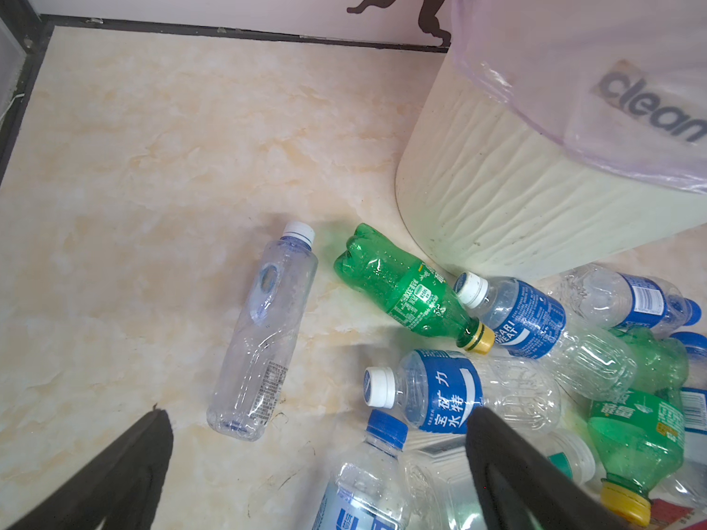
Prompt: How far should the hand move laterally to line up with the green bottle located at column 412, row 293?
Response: right by 3.5 inches

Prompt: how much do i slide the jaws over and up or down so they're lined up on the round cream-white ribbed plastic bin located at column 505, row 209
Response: right by 5.9 inches; up by 0.2 inches

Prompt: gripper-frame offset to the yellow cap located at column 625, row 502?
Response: right by 10.3 inches; down by 8.2 inches; forward by 3.2 inches

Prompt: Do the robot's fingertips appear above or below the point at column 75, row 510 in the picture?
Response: above

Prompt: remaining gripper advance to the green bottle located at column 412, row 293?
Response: 6.9 inches

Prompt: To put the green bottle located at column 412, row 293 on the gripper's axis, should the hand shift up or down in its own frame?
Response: down

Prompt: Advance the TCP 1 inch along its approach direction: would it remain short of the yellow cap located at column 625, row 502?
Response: yes

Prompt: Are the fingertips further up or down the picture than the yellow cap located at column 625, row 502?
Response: up

